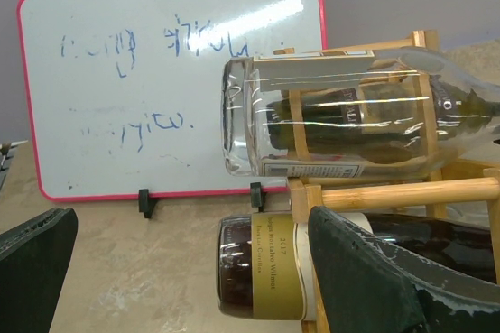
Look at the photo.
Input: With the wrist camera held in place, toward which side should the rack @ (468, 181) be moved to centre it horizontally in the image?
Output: Left.
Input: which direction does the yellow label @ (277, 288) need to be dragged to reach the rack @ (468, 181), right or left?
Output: Right.
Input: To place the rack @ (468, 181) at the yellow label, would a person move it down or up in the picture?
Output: Down.
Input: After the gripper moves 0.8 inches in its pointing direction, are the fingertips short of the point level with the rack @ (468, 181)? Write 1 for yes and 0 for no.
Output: 1
